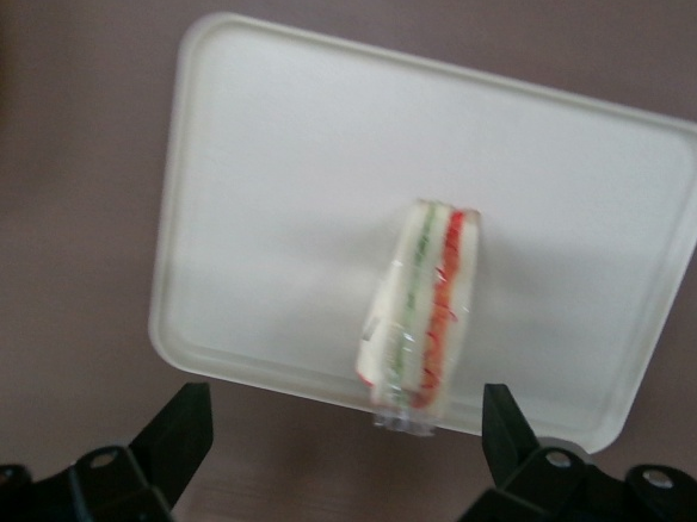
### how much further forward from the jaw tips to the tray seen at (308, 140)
roughly 18.3 cm

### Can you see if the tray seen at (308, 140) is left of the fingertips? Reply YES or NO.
YES

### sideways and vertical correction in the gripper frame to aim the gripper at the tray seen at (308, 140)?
left by 4.1 cm, up by 9.6 cm

